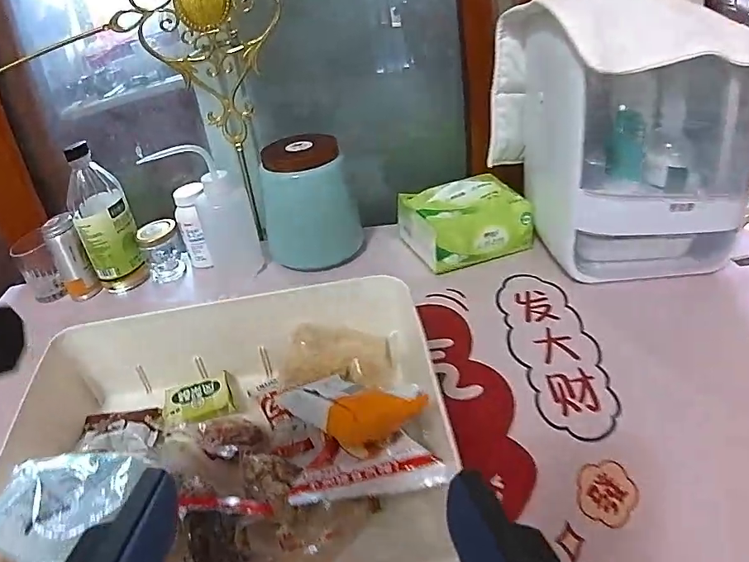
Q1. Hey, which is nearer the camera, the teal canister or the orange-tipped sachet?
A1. the orange-tipped sachet

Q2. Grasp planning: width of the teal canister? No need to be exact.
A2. ~10 centimetres

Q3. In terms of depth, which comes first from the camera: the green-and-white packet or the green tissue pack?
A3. the green-and-white packet

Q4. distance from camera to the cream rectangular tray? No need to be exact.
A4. ~37 centimetres

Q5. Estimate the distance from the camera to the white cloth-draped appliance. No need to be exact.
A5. ~38 centimetres

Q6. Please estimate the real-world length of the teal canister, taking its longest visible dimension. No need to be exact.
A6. ~16 centimetres

